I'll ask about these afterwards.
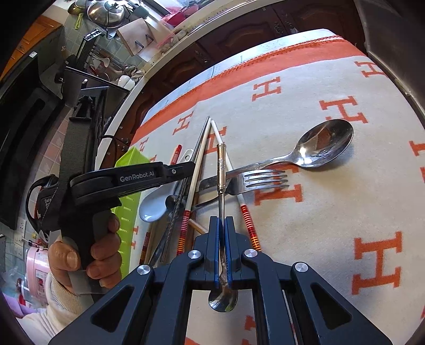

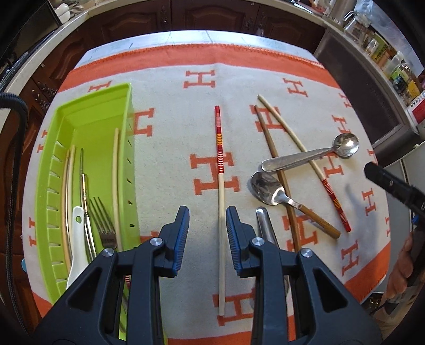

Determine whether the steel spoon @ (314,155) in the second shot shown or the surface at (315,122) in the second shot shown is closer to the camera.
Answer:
The steel spoon @ (314,155) in the second shot shown.
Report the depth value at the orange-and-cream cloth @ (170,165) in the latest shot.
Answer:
0.170 meters.
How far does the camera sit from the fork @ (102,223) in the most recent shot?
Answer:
0.136 meters.
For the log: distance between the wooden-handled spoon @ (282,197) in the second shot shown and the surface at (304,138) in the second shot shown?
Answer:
0.101 meters.
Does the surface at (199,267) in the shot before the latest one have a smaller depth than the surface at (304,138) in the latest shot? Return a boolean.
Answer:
True
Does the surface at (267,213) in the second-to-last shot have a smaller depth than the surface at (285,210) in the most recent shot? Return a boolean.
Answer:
True
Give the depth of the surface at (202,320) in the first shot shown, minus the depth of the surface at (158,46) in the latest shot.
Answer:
-0.134 meters.
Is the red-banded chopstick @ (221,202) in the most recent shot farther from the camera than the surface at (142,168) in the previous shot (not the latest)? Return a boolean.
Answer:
True
